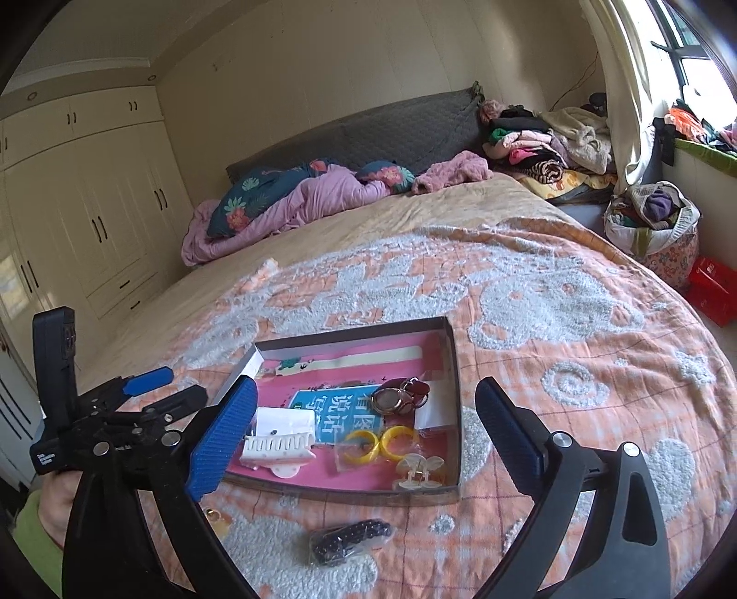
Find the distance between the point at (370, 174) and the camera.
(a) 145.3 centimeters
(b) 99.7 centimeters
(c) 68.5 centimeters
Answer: (a) 145.3 centimeters
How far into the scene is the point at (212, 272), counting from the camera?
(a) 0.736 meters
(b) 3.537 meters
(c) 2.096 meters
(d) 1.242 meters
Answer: (d) 1.242 meters
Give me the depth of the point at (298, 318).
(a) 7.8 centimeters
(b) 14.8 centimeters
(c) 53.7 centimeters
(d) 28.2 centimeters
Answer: (c) 53.7 centimeters
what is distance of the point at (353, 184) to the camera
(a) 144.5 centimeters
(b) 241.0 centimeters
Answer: (a) 144.5 centimeters
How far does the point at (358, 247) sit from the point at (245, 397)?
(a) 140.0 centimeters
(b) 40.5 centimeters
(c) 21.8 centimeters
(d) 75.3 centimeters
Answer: (d) 75.3 centimeters
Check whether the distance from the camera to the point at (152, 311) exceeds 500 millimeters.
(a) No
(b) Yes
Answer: (b) Yes
